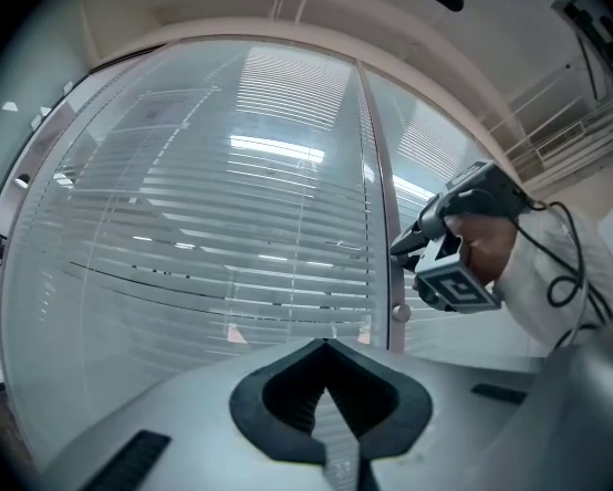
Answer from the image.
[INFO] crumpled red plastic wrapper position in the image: Not visible.
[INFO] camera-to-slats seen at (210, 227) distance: 242 mm.
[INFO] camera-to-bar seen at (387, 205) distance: 301 mm.
